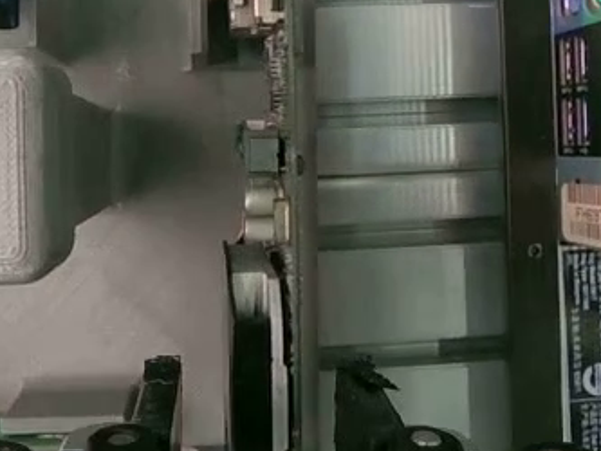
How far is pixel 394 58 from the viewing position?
0.233 meters

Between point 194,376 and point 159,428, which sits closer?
point 159,428

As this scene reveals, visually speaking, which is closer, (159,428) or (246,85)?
(159,428)

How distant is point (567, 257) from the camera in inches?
9.02

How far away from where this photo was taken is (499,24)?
0.725ft

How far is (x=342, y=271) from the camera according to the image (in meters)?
0.239

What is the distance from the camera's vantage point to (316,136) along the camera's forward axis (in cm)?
23.3

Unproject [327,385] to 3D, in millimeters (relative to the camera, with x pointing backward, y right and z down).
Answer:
(-242, 8, 52)

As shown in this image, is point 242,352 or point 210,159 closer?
point 242,352

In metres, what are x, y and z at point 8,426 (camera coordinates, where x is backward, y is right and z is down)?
(-0.200, -0.083, 0.057)

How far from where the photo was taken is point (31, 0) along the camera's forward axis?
174mm

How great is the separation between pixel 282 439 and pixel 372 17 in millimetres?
139

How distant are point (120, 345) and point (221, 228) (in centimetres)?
4.9

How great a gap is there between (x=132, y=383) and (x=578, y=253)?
0.476 ft

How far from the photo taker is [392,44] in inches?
9.15

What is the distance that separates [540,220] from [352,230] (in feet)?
0.189

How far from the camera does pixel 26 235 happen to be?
8.2cm

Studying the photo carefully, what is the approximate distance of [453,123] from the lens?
23.8 cm

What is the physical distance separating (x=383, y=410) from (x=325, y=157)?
116 mm

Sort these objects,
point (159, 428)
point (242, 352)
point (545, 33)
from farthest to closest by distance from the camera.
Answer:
point (545, 33) → point (242, 352) → point (159, 428)

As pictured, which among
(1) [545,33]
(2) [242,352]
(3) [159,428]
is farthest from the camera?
(1) [545,33]

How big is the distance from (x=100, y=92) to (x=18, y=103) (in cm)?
14.2

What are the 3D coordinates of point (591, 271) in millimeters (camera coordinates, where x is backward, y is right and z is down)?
(-230, 89, 14)
